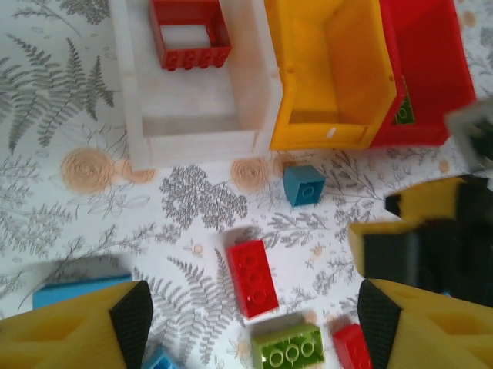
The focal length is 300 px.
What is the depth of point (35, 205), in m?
0.235
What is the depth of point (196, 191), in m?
0.283
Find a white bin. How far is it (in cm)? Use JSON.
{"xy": [200, 144], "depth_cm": 24.9}
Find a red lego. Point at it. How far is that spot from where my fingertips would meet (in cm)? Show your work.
Where the fingertips would meet: at (254, 294), depth ≈ 9.4 cm
Red lego: at (253, 277), depth ≈ 26.8 cm
Ahead = object depth - fingertip depth = 26.8 - 9.4 = 17.4 cm
Right of the fingertips ≈ 0.2 cm
Down from the fingertips ≈ 4.8 cm
Distance = √(ahead² + right² + down²) = √(17.4² + 0.2² + 4.8²) = 18.1 cm
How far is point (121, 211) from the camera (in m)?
0.257
